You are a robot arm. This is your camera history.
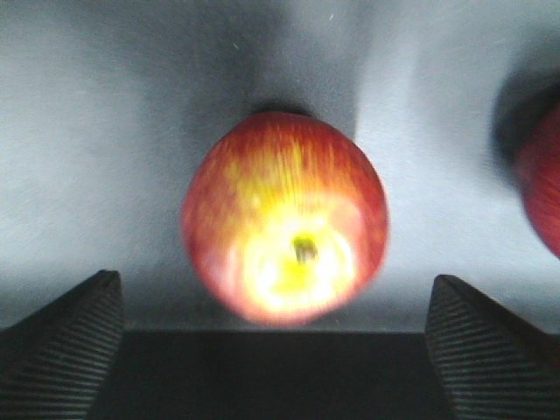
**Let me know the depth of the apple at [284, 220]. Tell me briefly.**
Its depth is about 12.8 cm.

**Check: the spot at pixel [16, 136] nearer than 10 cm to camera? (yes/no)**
No.

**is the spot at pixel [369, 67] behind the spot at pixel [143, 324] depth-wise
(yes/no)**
No.

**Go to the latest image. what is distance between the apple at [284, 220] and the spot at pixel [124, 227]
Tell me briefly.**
Just about 12.5 cm.

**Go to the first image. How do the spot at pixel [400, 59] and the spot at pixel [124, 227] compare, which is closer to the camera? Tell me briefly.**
It looks like the spot at pixel [400, 59] is nearer.

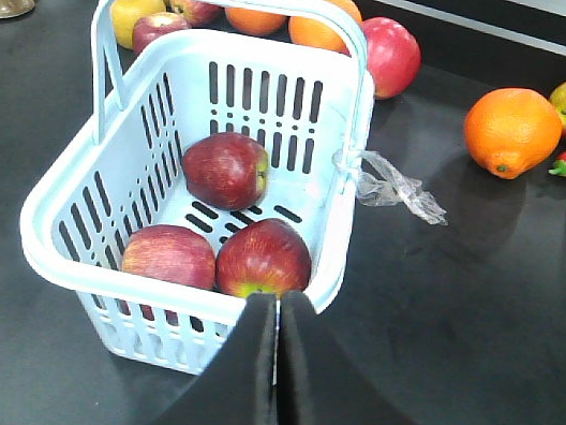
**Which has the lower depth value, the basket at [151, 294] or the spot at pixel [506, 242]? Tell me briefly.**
I'd say the basket at [151, 294].

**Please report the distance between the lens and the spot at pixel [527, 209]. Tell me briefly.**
55.8 cm, roughly.

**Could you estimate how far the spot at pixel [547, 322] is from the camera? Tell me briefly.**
The depth is 46.8 cm.

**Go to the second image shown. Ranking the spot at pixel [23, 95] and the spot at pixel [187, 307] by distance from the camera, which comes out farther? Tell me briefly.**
The spot at pixel [23, 95].

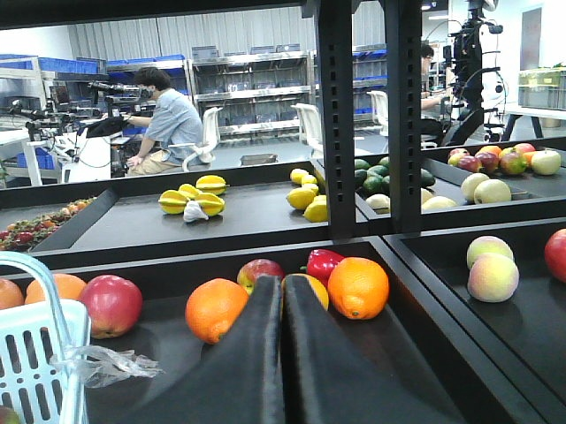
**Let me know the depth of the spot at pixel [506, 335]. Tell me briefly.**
I'd estimate 60.5 cm.

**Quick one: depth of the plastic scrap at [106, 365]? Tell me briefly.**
37.6 cm.

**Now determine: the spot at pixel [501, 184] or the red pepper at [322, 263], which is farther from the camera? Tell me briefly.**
The spot at pixel [501, 184] is more distant.

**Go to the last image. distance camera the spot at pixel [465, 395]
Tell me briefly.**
It's 47.4 cm away.

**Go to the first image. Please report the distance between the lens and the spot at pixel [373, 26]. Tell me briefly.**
17.6 cm.

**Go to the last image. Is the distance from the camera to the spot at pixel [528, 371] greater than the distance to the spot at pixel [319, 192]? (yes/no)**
No.

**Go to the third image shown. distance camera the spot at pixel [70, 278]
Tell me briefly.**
The spot at pixel [70, 278] sits about 72.1 cm away.

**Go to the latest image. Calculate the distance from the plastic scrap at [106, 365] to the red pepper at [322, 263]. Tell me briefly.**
roughly 43.7 cm

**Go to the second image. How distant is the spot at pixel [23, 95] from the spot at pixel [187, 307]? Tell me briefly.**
Straight line: 47.5 cm.

